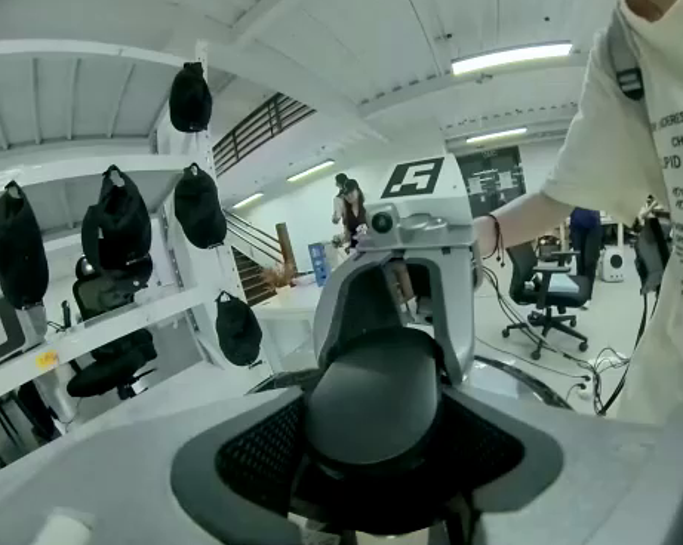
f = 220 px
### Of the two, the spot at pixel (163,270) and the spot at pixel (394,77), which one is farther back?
The spot at pixel (394,77).

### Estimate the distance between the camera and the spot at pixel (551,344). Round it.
4ft.

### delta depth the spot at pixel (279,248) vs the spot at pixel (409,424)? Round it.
15ft.

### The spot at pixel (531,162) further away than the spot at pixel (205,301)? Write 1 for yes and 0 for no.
1

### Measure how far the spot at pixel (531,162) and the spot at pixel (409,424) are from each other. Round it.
21ft.

